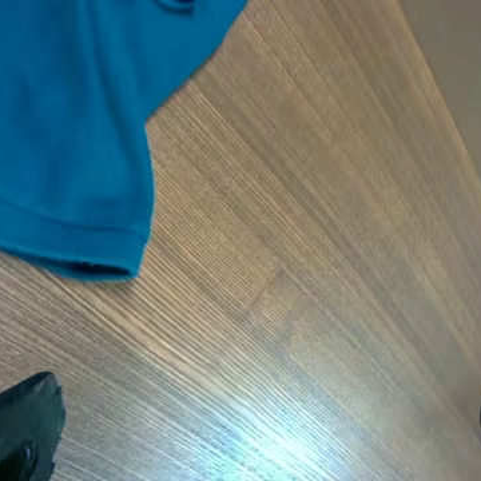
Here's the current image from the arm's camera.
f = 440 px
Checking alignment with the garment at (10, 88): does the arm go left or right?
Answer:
left
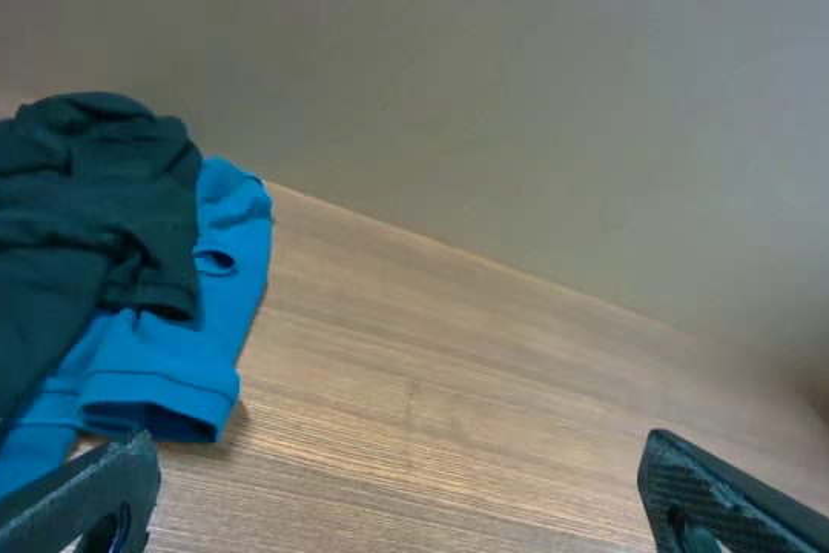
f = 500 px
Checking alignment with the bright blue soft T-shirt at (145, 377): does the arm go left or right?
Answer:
left
